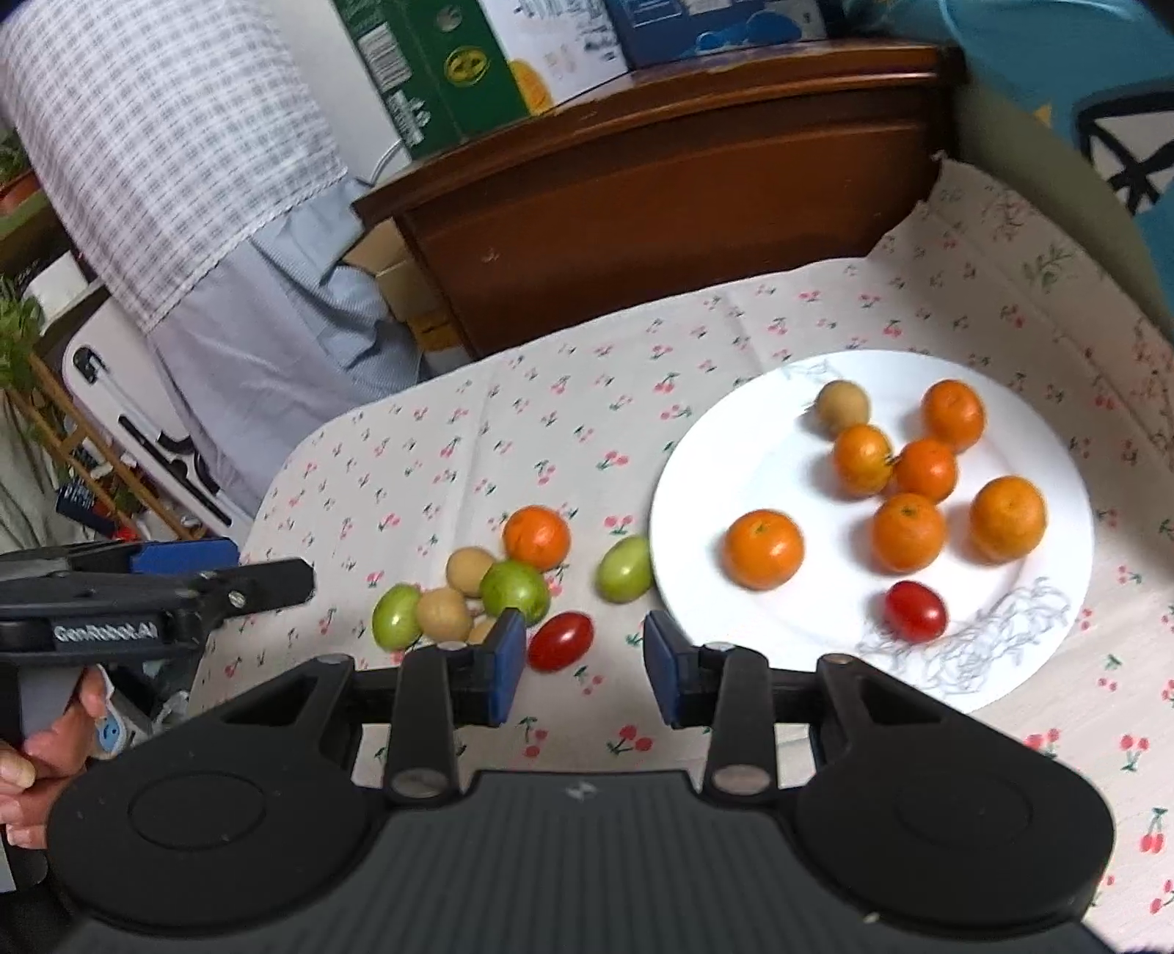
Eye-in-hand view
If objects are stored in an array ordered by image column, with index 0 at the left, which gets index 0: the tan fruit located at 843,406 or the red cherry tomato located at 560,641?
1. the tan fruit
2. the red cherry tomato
2
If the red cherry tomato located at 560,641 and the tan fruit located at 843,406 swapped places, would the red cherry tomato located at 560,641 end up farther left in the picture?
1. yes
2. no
2
